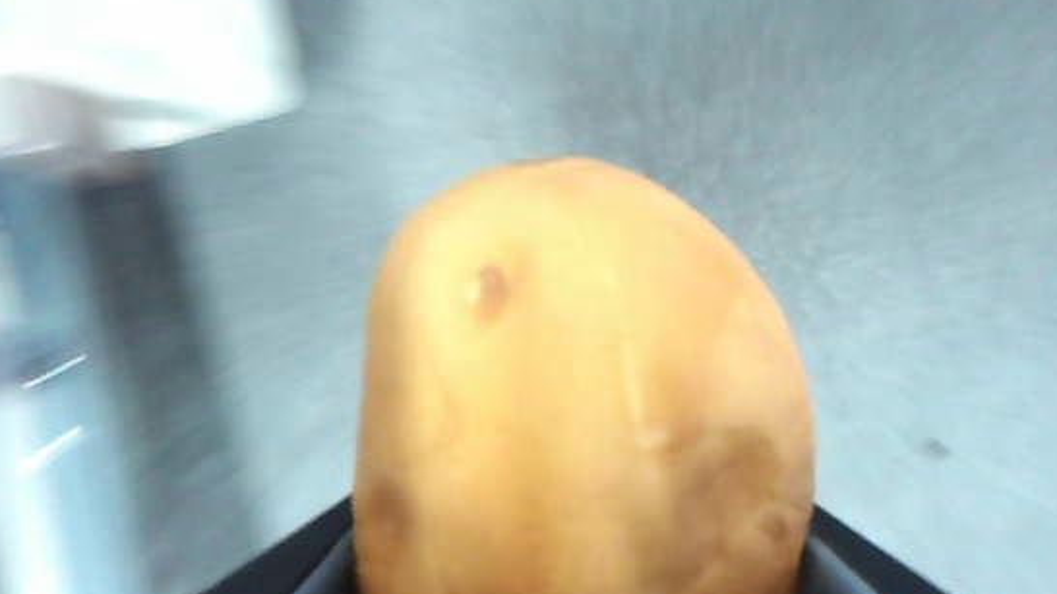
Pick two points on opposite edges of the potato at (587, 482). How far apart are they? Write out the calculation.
Physical size ≈ 5.5 cm
Opposite edges: (355, 482), (814, 482)
Apparent size = 814 - 355 = 459 px
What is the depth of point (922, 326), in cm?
24.1
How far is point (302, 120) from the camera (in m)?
0.252
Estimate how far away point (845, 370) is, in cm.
24.3
